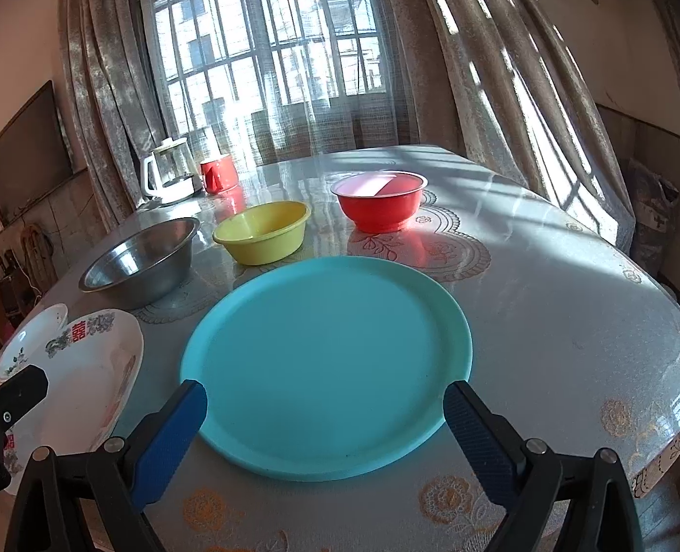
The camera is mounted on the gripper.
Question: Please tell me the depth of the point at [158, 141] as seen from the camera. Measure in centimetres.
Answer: 99.2

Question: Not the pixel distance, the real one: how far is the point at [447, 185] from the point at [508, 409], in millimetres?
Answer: 430

